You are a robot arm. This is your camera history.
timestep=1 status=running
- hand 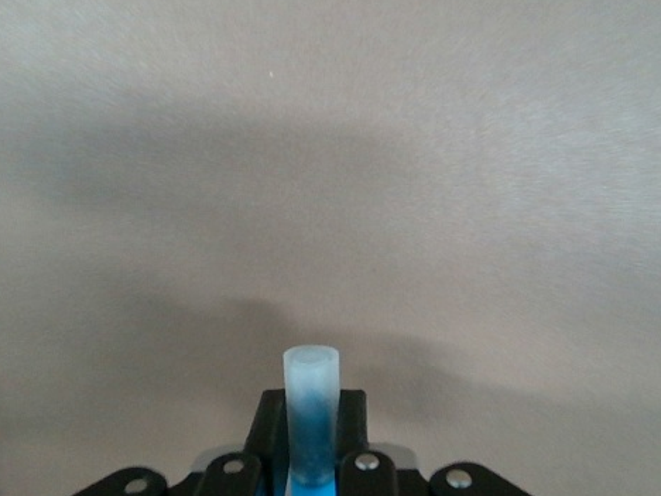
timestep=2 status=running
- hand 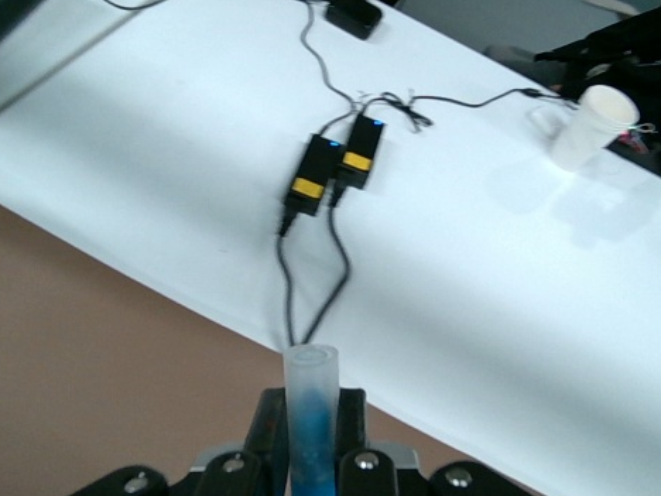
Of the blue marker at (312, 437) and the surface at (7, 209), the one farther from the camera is the surface at (7, 209).
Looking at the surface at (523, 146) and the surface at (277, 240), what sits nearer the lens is the surface at (277, 240).
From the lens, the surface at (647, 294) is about seventy-two centimetres away.
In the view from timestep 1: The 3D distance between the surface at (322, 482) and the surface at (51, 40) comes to seventeen centimetres.
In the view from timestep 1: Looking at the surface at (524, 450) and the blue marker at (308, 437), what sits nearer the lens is the blue marker at (308, 437).
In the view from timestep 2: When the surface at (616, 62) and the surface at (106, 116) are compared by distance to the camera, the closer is the surface at (106, 116).
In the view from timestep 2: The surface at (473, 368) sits sixty centimetres from the camera.
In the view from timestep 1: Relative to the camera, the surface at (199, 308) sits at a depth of twenty centimetres.
